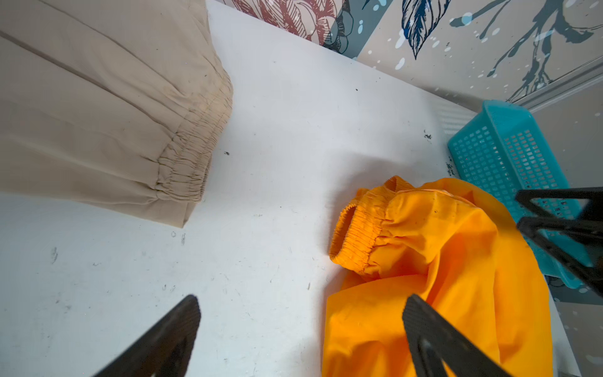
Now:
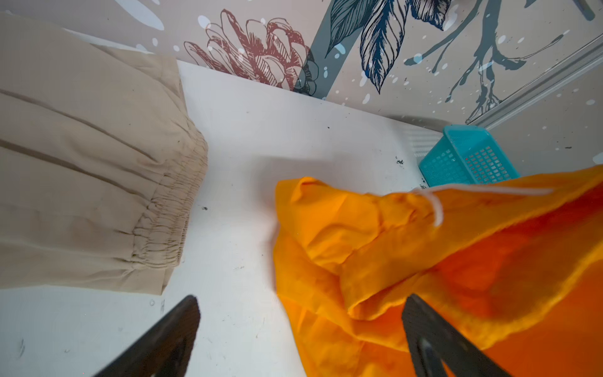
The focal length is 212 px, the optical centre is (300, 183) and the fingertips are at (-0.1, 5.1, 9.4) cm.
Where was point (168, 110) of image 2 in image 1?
[196, 41]
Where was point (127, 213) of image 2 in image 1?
[152, 141]
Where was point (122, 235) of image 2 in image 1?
[147, 161]
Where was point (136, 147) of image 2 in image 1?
[163, 75]
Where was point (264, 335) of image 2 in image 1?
[277, 281]
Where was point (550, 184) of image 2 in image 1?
out of view
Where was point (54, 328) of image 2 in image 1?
[84, 242]
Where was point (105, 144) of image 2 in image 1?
[133, 67]
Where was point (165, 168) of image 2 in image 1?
[190, 103]
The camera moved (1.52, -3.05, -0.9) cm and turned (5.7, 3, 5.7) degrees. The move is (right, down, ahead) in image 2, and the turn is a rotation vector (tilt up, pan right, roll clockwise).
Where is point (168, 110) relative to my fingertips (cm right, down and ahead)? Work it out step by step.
Match in image 1: (196, 41)
Lens distortion: small, but non-square pixels can throw off triangulation
Estimated depth ≈ 25.0 cm
Right of the camera ≈ -15.6 cm
Down from the camera ≈ -8.0 cm
From the fingertips = (right, down, depth) − fingertips = (-15.6, -8.0, 25.0) − (-0.1, 5.1, 9.4) = (-15.5, -13.1, 15.6) cm
Between the fingers? no
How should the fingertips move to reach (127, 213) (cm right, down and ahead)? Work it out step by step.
Match in image 1: (152, 141)
Lens distortion: small, but non-square pixels can throw off triangulation
Estimated depth ≈ 20.5 cm
Right of the camera ≈ -16.8 cm
Down from the camera ≈ 2.7 cm
From the fingertips = (right, down, depth) − fingertips = (-16.8, 2.7, 20.5) − (-0.1, 5.1, 9.4) = (-16.7, -2.4, 11.1) cm
Between the fingers? no
